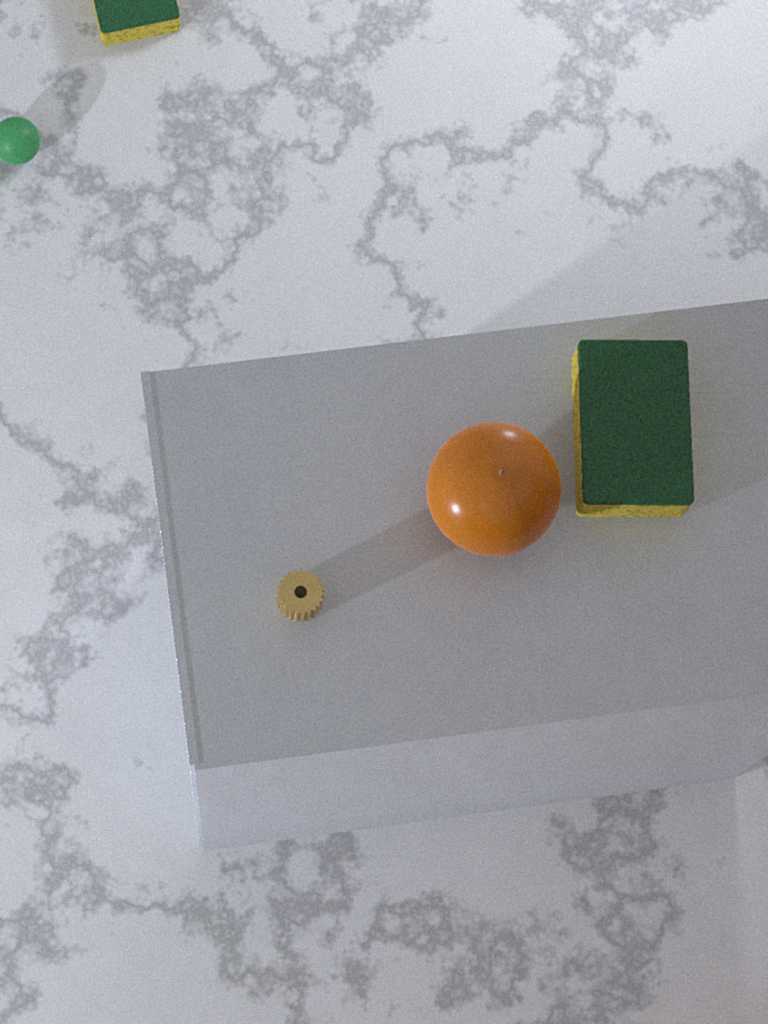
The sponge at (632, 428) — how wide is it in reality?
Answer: 0.07 m
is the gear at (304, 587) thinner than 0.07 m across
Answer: yep
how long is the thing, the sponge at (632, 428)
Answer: 0.11 m
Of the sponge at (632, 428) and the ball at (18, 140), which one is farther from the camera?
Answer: the ball
